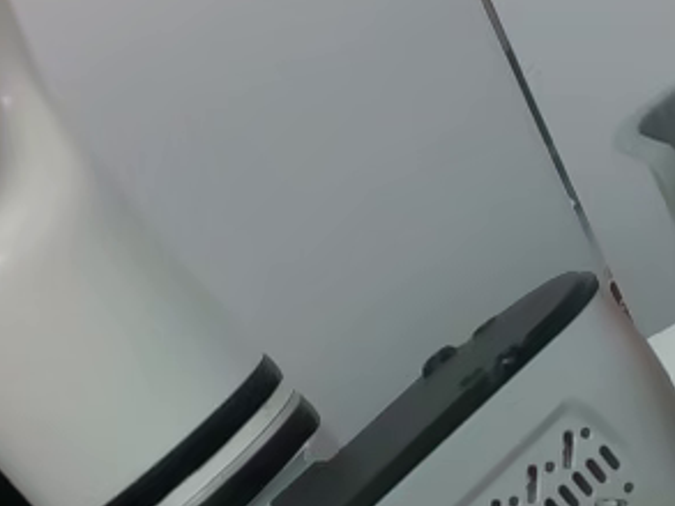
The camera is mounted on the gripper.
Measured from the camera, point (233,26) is 858 mm away.
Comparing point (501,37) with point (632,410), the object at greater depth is point (501,37).
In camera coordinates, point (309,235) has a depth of 890 mm.
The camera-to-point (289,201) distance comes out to 883 mm.
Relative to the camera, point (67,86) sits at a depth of 844 mm.
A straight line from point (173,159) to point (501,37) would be 217 mm long.
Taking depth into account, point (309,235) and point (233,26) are 136 mm apart.
